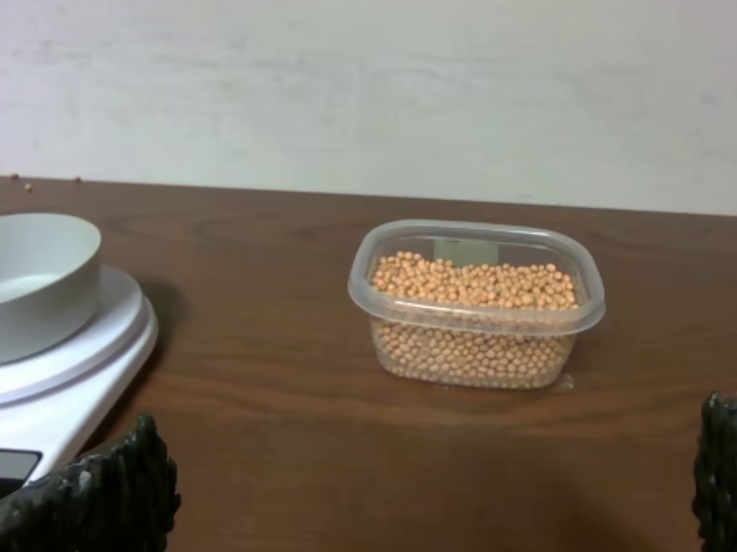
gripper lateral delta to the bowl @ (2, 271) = left 28.2cm
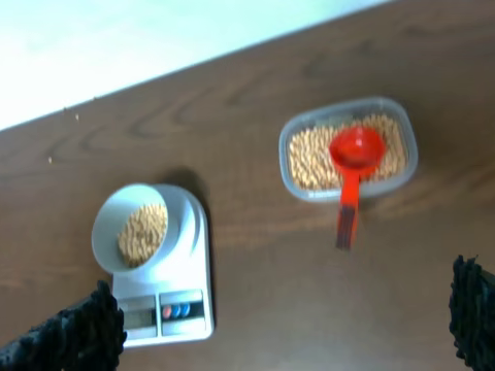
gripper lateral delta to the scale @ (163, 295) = left 15.4cm
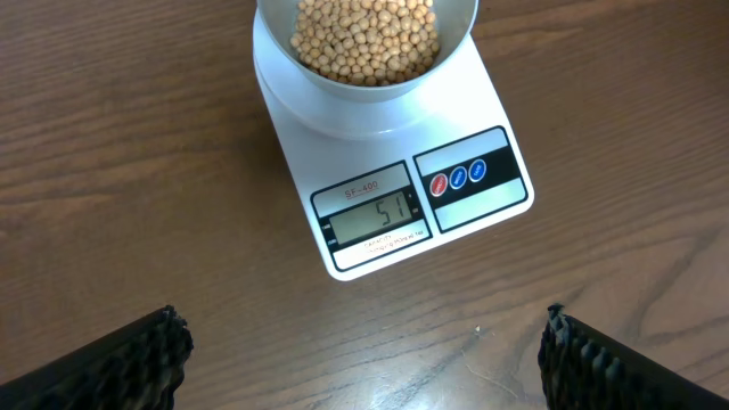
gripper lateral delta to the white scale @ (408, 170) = right 2.8cm
